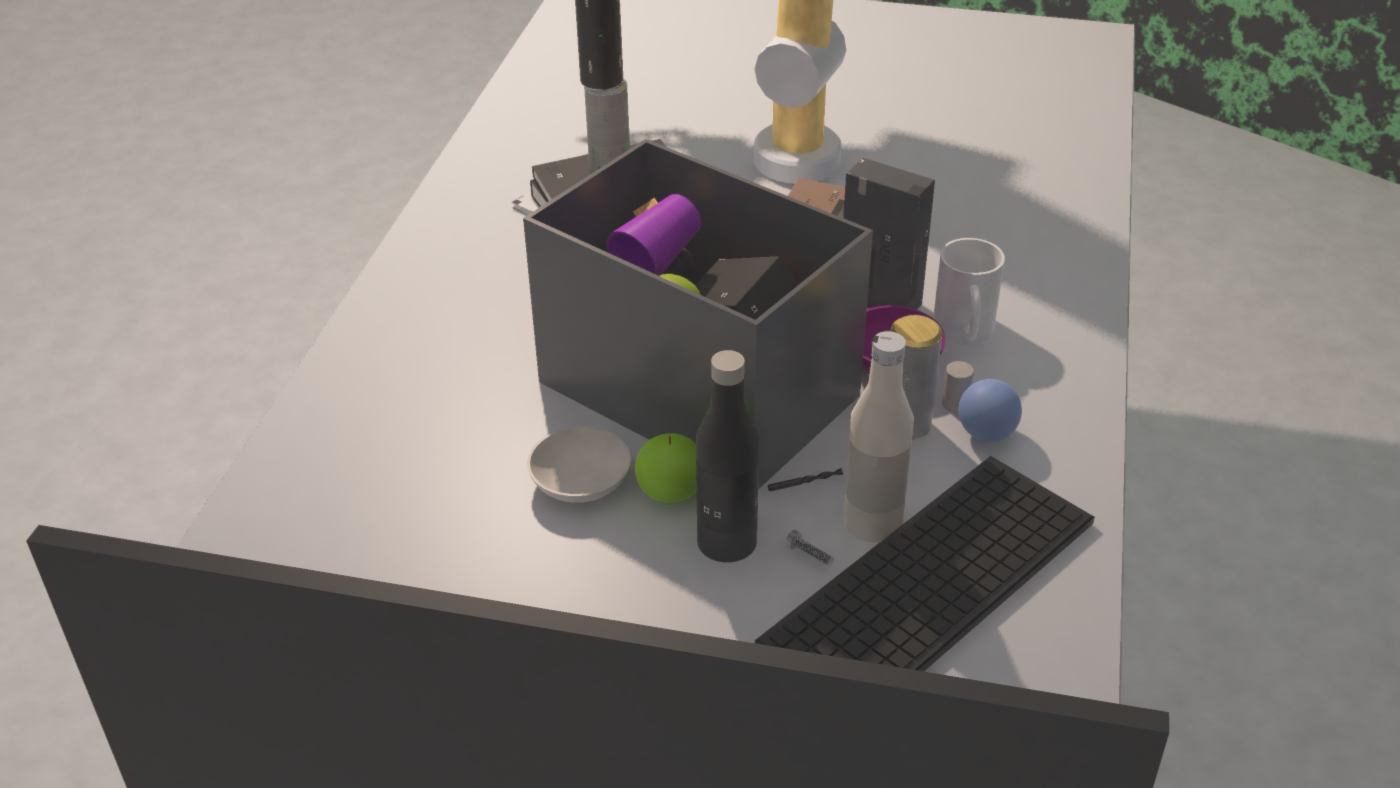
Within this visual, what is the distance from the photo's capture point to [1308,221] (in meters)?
3.538

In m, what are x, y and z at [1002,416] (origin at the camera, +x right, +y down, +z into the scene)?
(0.316, 0.023, 1.616)

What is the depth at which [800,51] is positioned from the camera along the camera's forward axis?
6.345ft

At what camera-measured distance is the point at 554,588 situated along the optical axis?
4.924 feet

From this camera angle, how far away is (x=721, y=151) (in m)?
2.121

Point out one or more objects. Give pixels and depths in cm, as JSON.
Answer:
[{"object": "can", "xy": [606, 125], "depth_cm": 190.3}, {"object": "bottle", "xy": [727, 466], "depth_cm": 144.3}]

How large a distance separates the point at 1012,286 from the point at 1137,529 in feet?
3.489

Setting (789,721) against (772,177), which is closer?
(789,721)

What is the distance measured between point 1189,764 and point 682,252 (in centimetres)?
128.3

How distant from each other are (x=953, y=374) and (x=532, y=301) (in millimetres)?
461

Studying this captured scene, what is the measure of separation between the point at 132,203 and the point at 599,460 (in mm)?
2405

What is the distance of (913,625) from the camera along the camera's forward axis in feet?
4.719

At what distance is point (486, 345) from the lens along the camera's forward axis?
5.888 feet

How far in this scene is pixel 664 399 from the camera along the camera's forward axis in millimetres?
1611

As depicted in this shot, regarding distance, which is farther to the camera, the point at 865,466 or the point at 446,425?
the point at 446,425

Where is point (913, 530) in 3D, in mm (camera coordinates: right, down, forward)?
(212, 135, 1534)

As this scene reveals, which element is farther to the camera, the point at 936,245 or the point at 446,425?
the point at 936,245

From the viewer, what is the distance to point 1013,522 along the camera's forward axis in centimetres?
154.1
